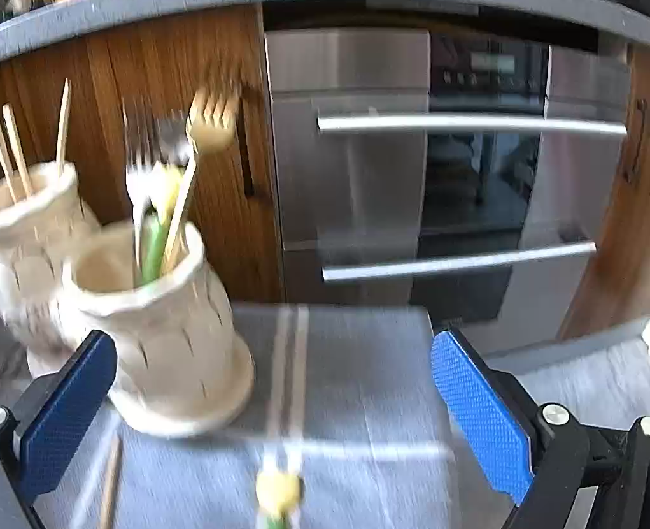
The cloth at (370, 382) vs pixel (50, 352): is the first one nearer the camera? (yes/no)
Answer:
No.
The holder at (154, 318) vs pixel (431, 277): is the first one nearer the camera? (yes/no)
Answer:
Yes.
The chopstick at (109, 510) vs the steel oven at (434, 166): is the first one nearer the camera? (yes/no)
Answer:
Yes.
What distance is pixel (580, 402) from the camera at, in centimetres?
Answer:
Its depth is about 75.2 centimetres.
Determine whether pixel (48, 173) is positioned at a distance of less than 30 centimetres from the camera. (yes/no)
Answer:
Yes.
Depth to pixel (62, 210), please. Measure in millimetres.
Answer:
Estimated at 182 millimetres.
